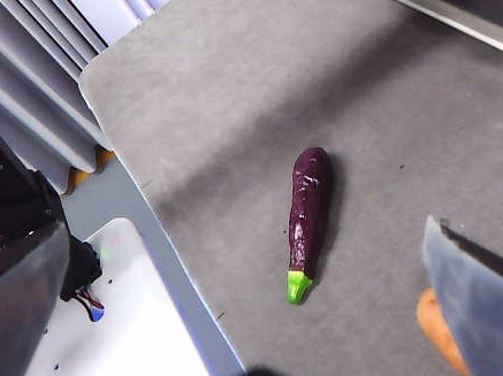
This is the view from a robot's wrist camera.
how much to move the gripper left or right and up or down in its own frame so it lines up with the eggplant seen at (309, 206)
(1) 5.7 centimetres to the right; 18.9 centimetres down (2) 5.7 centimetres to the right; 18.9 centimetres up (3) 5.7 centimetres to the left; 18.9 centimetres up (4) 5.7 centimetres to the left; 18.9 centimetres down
(1) 5.7 centimetres to the right; 18.9 centimetres down
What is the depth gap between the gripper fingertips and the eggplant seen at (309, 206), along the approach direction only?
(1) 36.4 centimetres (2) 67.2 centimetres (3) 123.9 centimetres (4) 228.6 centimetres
(1) 36.4 centimetres
